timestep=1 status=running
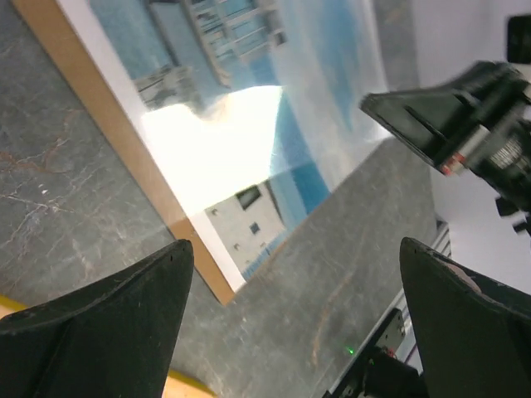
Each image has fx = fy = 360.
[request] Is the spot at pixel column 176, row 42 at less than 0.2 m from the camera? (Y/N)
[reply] N.
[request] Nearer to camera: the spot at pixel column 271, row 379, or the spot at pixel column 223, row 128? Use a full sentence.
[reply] Between the spot at pixel column 271, row 379 and the spot at pixel column 223, row 128, the lens is nearest to the spot at pixel column 223, row 128.
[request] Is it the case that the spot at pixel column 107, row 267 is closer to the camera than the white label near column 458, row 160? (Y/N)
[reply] Y.
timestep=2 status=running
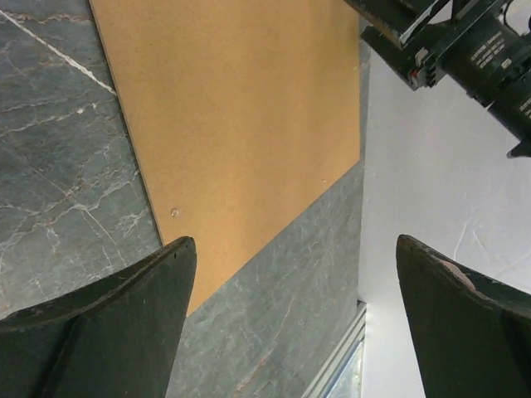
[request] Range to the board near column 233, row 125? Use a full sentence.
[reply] The distance between the camera and the board near column 233, row 125 comes out to 0.255 m.
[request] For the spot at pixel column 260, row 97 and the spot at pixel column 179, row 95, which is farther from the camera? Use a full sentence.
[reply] In this photo, of the spot at pixel column 260, row 97 and the spot at pixel column 179, row 95, the more distant one is the spot at pixel column 260, row 97.
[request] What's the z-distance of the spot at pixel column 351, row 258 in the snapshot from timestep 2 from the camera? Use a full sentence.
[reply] The estimated depth of the spot at pixel column 351, row 258 in the snapshot from timestep 2 from the camera is 0.511 m.
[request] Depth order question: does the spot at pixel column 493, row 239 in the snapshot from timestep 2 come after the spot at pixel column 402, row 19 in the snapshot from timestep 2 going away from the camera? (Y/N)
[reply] Y.
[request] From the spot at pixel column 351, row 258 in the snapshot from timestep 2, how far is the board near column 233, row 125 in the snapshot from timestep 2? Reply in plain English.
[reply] Straight-line distance, the spot at pixel column 351, row 258 in the snapshot from timestep 2 to the board near column 233, row 125 in the snapshot from timestep 2: 0.325 m.
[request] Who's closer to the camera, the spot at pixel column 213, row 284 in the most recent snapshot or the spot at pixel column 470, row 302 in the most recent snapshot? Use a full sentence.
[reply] Looking at the spot at pixel column 213, row 284 in the most recent snapshot and the spot at pixel column 470, row 302 in the most recent snapshot, the camera sits closer to the spot at pixel column 470, row 302 in the most recent snapshot.
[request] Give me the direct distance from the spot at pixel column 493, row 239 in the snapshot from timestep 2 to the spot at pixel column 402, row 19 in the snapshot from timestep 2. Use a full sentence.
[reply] The direct distance between the spot at pixel column 493, row 239 in the snapshot from timestep 2 and the spot at pixel column 402, row 19 in the snapshot from timestep 2 works out to 0.332 m.
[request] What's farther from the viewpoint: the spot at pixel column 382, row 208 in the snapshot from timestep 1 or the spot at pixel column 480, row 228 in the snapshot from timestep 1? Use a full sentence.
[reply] Comparing how far the spot at pixel column 382, row 208 in the snapshot from timestep 1 and the spot at pixel column 480, row 228 in the snapshot from timestep 1 are from the camera, the farther is the spot at pixel column 480, row 228 in the snapshot from timestep 1.
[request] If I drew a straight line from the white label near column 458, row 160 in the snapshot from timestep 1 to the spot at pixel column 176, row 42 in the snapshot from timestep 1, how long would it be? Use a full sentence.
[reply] From the white label near column 458, row 160 in the snapshot from timestep 1 to the spot at pixel column 176, row 42 in the snapshot from timestep 1 it is 0.237 m.
